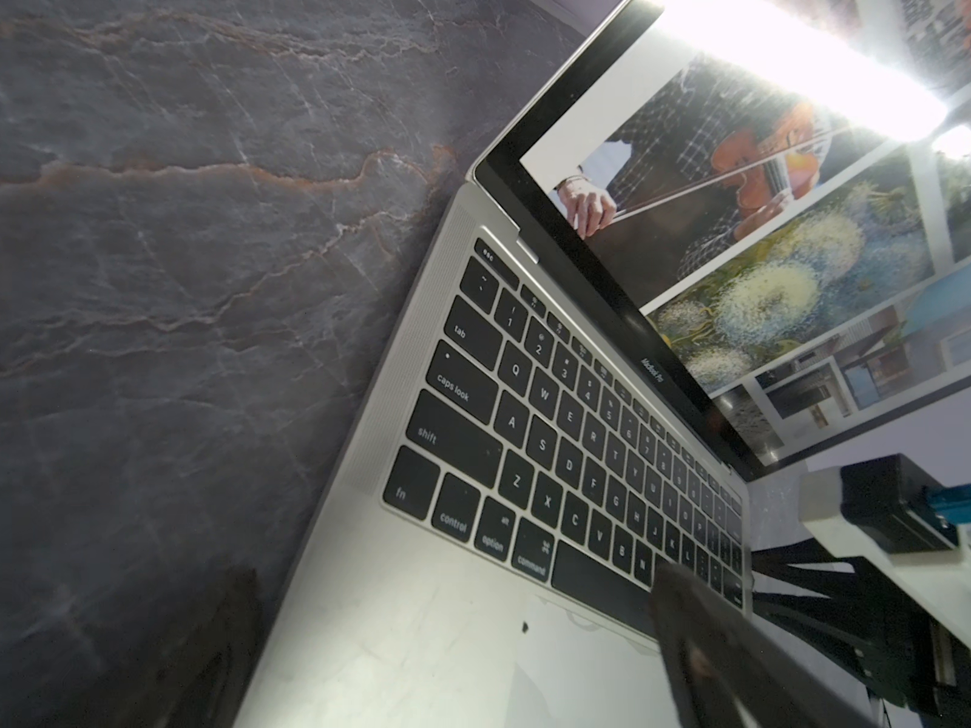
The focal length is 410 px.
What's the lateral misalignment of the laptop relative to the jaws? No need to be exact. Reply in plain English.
Lining my fingers up with the laptop takes a sideways move of 0.04 m right.
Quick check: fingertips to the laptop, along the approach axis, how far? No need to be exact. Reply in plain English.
For the fingertips to be even with the laptop, the arm must advance 0.07 m.
